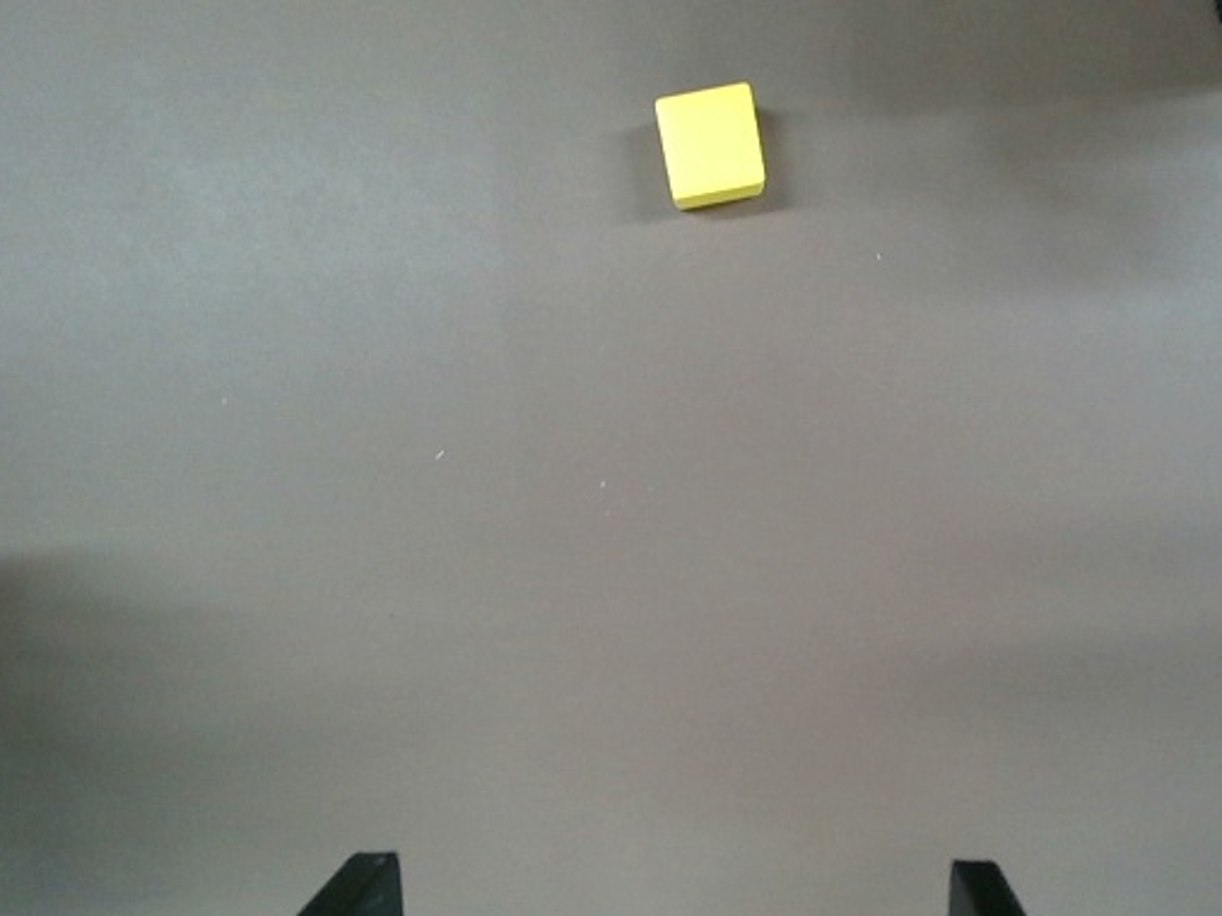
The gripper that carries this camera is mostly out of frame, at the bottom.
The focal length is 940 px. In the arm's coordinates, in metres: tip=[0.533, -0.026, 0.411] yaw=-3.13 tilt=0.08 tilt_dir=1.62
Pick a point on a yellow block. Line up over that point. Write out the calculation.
Yellow block: pixel (709, 136)
Spot straight below the gripper: (718, 509)
Gap right in the image ≈ 0.000 m
Gap up in the image ≈ 0.203 m
Image right, in the arm's axes = (cos(yaw), sin(yaw)) = (cos(-3.13), sin(-3.13)) = (-1.000, -0.012)
Image up, in the arm's axes = (-sin(yaw), cos(yaw)) = (0.012, -1.000)
Move = gap right · image right + gap up · image up = 0.000 · (-1.000, -0.012) + 0.203 · (0.012, -1.000) = (0.002, -0.203) m
Target = tip + move = (0.533, -0.026) + (0.002, -0.203) = (0.535, -0.229) m
Distance to move = √(0.002² + (-0.203)²) = 0.203 m
Lined up to begin with (within 0.02 m)? 0.203 ≥ 0.02, so no
